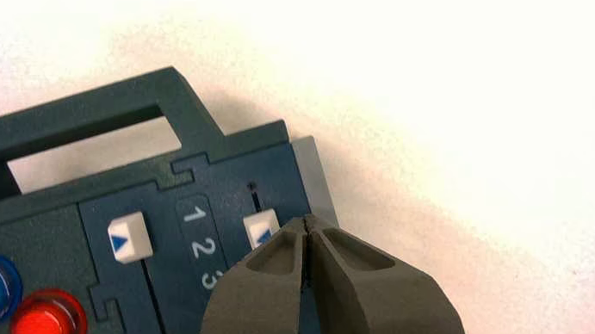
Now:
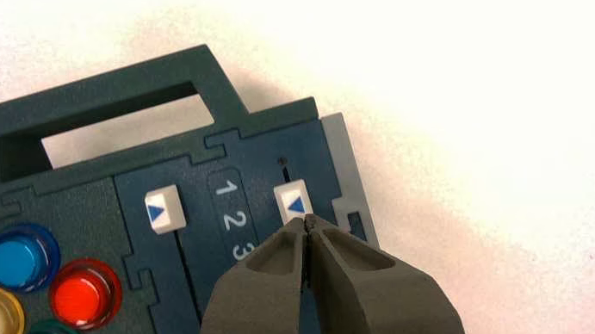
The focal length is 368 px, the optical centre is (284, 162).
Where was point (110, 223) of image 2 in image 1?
[75, 252]
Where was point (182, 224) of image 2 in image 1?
[149, 253]
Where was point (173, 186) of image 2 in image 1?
[139, 213]
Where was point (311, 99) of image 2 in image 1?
[281, 122]
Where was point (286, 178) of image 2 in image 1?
[256, 204]
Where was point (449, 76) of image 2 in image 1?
[429, 91]
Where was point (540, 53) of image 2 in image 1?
[520, 68]
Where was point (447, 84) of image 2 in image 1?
[427, 100]
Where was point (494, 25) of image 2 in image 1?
[474, 39]
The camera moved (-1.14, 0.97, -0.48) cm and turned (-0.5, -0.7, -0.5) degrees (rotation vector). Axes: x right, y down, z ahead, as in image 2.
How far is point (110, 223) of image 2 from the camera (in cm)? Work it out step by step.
In image 1: (75, 252)
Lens distortion: small
With the camera's turn undone = (75, 252) rotated by (0.5, 0.7, 0.5) degrees = (81, 246)
Shift in x = 81 − 110 = -29 px
Pixels from centre = 81 − 284 = -203 px
Depth = (focal length × move right − pixels from centre × move ahead) ÷ shift = (368 × (-1.14) − (-203) × (-0.48)) ÷ (-29) = (-419.52 − 97.44) ÷ (-29) = -516.96 ÷ (-29) = 17.8 cm
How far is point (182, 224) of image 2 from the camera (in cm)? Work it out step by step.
In image 1: (149, 253)
Lens distortion: small
With the camera's turn undone = (149, 253) rotated by (0.5, 0.7, 0.5) degrees = (154, 248)
Shift in x = 154 − 182 = -28 px
Pixels from centre = 154 − 284 = -130 px
Depth = (focal length × move right − pixels from centre × move ahead) ÷ shift = (368 × (-1.14) − (-130) × (-0.48)) ÷ (-28) = (-419.52 − 62.4) ÷ (-28) = -481.92 ÷ (-28) = 17.2 cm
